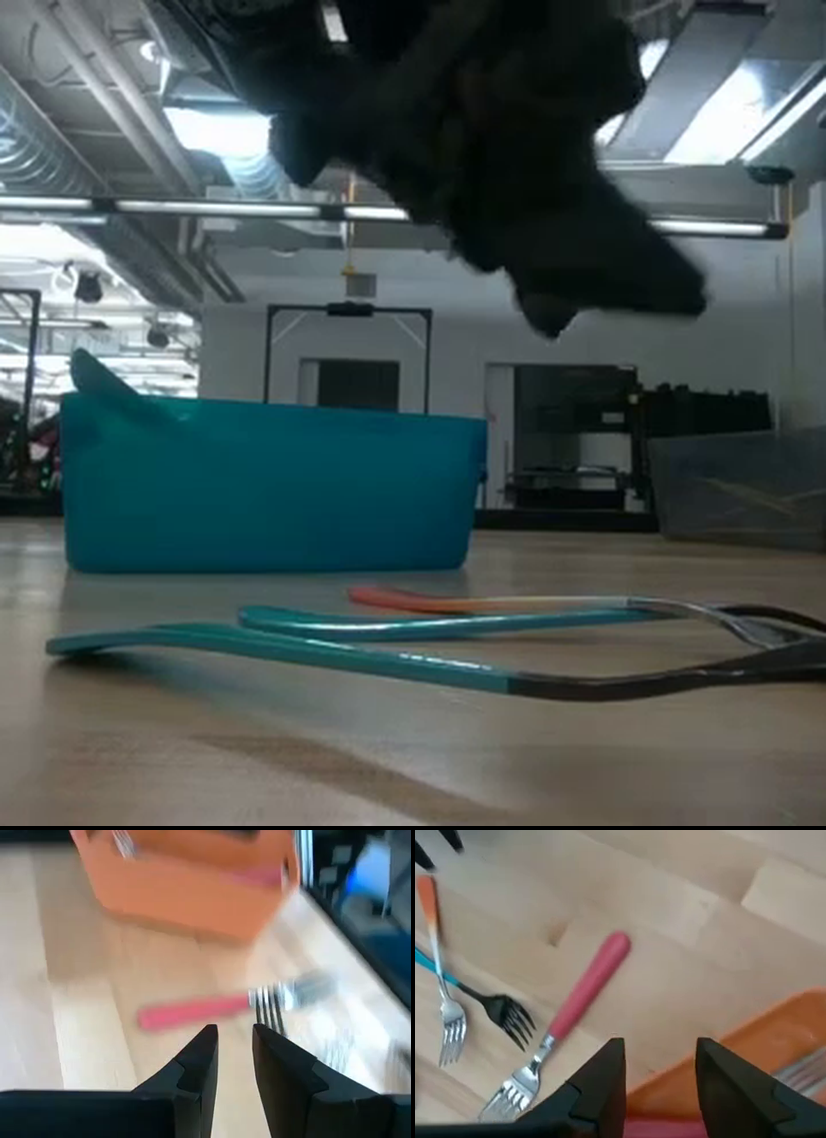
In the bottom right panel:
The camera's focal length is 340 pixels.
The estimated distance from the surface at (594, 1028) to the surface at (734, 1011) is 10.9 centimetres.
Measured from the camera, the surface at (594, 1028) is 27.7 centimetres away.
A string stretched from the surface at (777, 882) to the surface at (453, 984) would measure 28.0 centimetres.
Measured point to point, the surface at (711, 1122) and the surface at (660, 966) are 18.3 centimetres apart.
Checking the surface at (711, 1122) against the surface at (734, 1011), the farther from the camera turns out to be the surface at (734, 1011).
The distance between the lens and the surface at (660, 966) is 26.8 centimetres.
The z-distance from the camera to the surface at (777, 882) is 25.2 centimetres.
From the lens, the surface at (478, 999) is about 30.0 centimetres away.
